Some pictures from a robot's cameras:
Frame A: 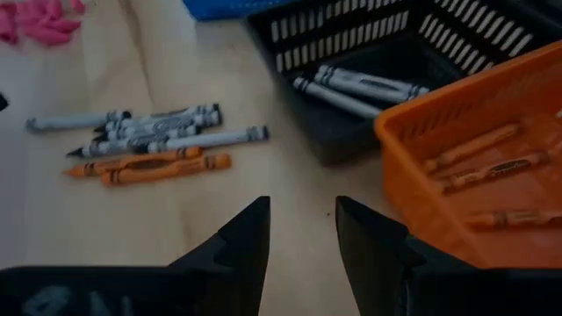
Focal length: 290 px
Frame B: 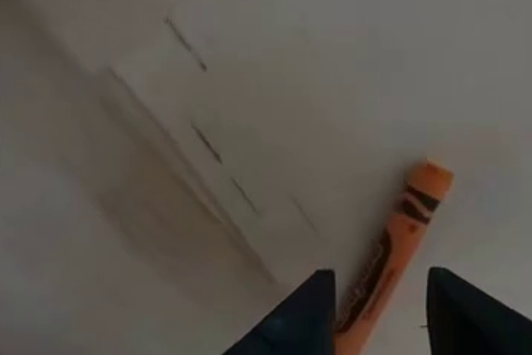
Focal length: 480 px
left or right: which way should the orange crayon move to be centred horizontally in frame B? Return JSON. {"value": "left"}
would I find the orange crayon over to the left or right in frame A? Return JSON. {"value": "left"}
